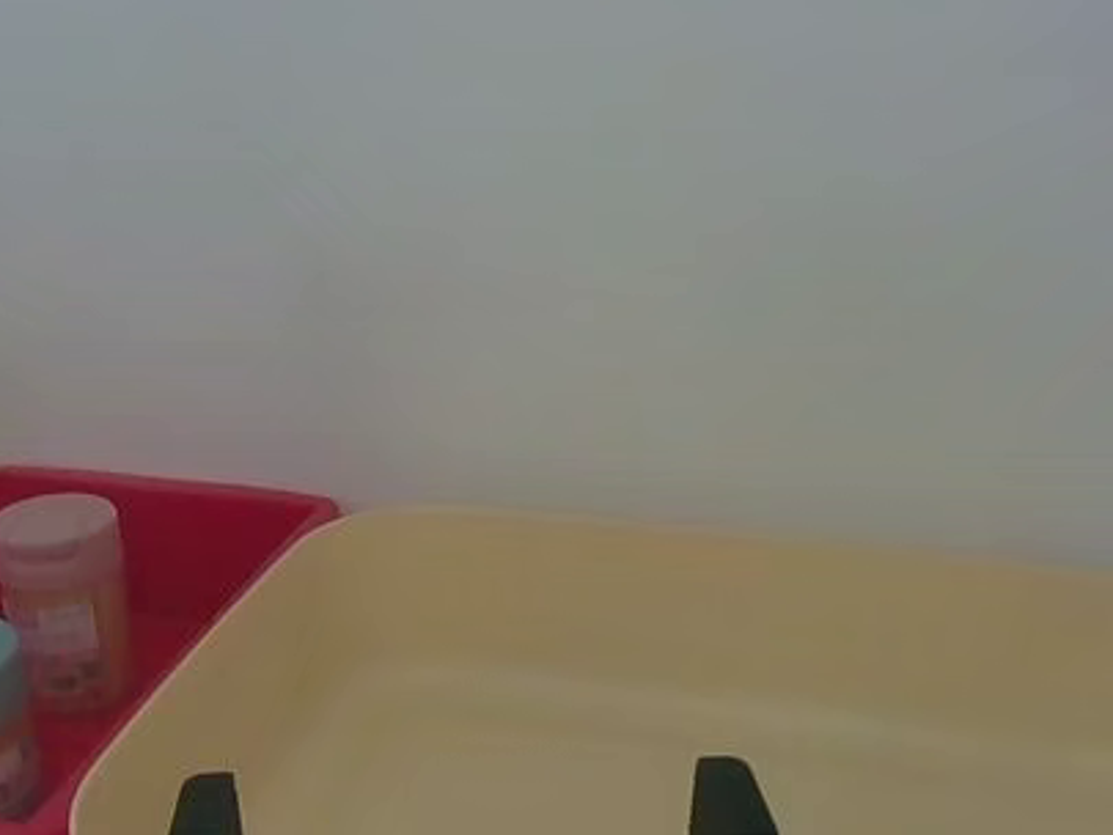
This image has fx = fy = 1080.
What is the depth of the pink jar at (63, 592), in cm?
43.3
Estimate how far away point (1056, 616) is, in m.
0.392
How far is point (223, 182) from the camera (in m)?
0.431
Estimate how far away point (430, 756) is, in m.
0.419
